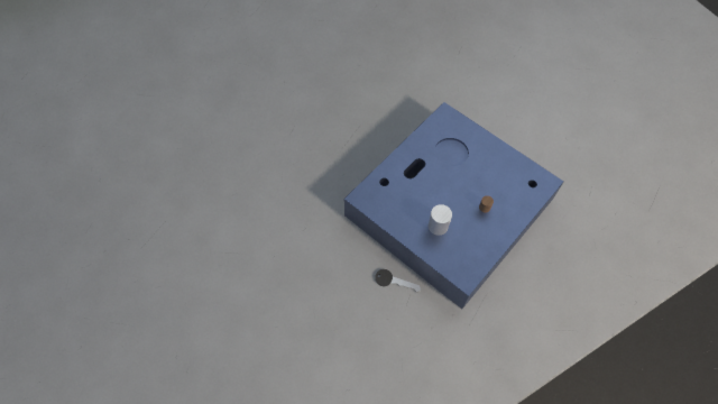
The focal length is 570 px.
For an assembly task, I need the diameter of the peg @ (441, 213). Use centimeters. 2.2 centimetres
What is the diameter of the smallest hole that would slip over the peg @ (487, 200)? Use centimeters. 1.3 centimetres
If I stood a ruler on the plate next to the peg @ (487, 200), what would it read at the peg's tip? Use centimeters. 1.5 centimetres
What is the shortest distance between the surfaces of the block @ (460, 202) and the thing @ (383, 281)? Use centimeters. 1.0 centimetres
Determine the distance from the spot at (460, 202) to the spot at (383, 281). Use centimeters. 12.3 centimetres
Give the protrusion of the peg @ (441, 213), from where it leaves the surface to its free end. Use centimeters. 2.9 centimetres
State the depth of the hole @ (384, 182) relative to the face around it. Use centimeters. 1.5 centimetres
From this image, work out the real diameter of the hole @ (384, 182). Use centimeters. 1.1 centimetres
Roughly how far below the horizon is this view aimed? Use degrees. 61 deg
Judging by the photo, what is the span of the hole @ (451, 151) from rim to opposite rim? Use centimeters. 4.0 centimetres
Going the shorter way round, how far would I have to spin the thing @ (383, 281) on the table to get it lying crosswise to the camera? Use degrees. 11 deg
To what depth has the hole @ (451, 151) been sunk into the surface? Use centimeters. 0.4 centimetres
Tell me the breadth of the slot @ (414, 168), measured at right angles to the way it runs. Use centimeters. 1.5 centimetres
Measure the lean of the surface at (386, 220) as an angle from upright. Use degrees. 90 deg
